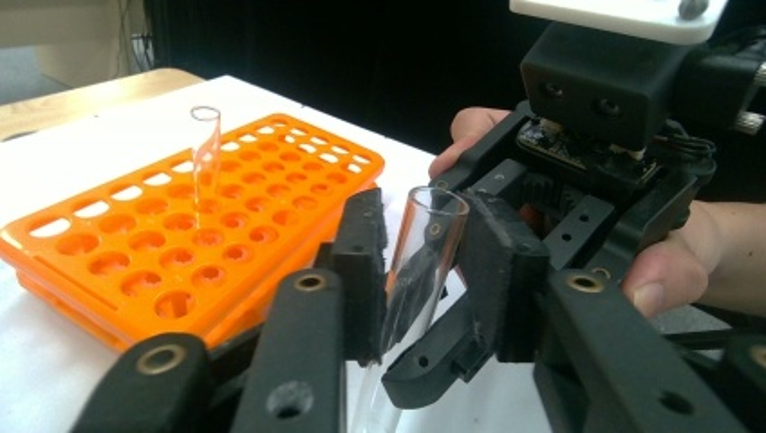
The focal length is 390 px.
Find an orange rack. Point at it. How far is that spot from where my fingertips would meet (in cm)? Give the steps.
Where the fingertips would meet: at (417, 223), depth: about 11.2 cm
Orange rack: at (150, 264), depth: about 20.6 cm
Ahead = object depth - fingertip depth = 20.6 - 11.2 = 9.4 cm
Right of the fingertips: about -13.2 cm
Down from the fingertips: about 2.3 cm
Distance = sqrt(ahead^2 + right^2 + down^2) = sqrt(9.4^2 + (-13.2)^2 + 2.3^2) = 16.4 cm
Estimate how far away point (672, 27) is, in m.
0.091
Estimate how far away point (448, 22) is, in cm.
94.0
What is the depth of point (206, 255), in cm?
21.8
